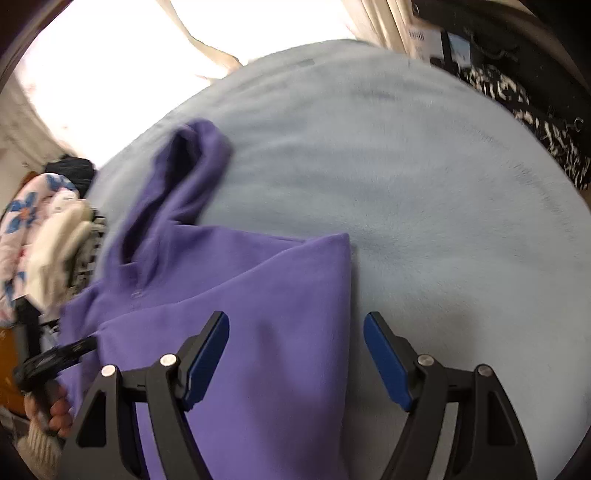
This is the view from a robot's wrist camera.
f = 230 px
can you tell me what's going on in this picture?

a gripper with blue-padded jaws is over a bed with a purple garment laid out on it, while someone's hand holds another dark gripper at the left.

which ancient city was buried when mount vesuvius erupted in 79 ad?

pompeii

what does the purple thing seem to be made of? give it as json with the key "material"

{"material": "fabric"}

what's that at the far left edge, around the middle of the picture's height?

it's a pile of clothes or cloth, including a white one with a blue flower pattern.

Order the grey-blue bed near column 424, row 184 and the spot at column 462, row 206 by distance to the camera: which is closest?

the spot at column 462, row 206

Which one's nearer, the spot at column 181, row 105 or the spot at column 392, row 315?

the spot at column 392, row 315

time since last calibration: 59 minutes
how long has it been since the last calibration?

59 minutes

